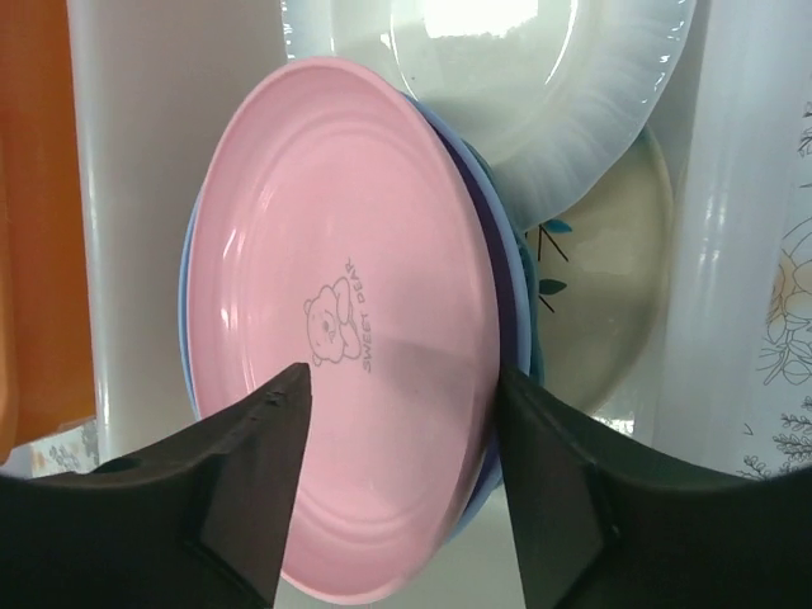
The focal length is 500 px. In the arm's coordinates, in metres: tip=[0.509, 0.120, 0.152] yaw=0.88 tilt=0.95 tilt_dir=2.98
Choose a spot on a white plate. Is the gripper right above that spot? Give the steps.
White plate: at (551, 85)
Spot straight below the gripper: (437, 363)
Offset right in the image ≈ 0.019 m
Offset up in the image ≈ 0.100 m
Image right, in the arm's axes = (cos(yaw), sin(yaw)) = (cos(0.88), sin(0.88)) = (0.637, 0.771)
Image up, in the arm's axes = (-sin(yaw), cos(yaw)) = (-0.771, 0.637)
Move = offset right · image right + offset up · image up = 0.019 · (0.637, 0.771) + 0.100 · (-0.771, 0.637) = (-0.065, 0.078) m
Goal = tip + move = (0.509, 0.120) + (-0.065, 0.078) = (0.444, 0.198) m
Length of the move = √((-0.065)² + 0.078²) = 0.102 m
Lined up (within 0.02 m)? 0.102 ≥ 0.02, so no
